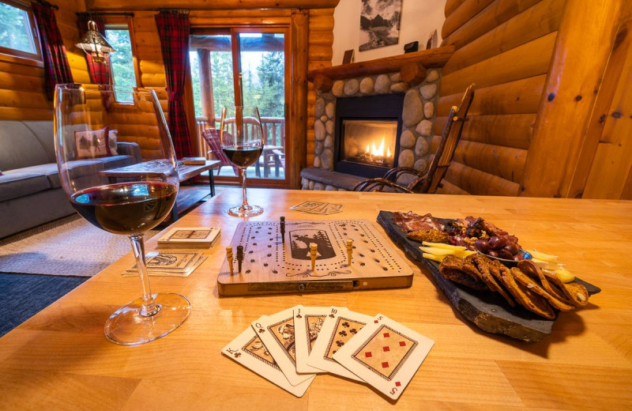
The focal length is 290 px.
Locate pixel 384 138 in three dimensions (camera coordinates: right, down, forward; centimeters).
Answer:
(84, -82, 357)

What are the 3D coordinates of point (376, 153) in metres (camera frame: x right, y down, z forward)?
(0.77, -0.66, 3.70)

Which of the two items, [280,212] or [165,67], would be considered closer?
[280,212]

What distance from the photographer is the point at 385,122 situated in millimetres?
3498

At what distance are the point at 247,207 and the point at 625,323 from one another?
0.80m

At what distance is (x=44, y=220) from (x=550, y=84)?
4120 mm

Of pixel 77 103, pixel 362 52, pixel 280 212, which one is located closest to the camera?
pixel 77 103

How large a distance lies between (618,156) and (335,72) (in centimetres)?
283

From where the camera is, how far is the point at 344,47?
3709 mm

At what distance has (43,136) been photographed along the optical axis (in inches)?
138

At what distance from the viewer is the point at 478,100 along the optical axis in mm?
2217

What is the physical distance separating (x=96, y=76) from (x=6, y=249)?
338 centimetres

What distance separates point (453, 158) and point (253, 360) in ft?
8.93

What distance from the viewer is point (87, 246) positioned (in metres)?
2.48

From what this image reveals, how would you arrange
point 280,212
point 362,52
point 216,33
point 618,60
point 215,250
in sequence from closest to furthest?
point 215,250, point 280,212, point 618,60, point 362,52, point 216,33

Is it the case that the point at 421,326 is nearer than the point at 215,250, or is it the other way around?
the point at 421,326

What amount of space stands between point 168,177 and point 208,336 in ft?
0.79

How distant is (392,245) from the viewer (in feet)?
2.03

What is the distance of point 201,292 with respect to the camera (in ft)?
1.52

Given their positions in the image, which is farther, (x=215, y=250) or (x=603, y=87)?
(x=603, y=87)

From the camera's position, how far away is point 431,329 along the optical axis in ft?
1.29

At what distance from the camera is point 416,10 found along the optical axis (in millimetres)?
2988

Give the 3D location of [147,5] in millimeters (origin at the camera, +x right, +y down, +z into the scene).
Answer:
(-2467, -2930, 4223)
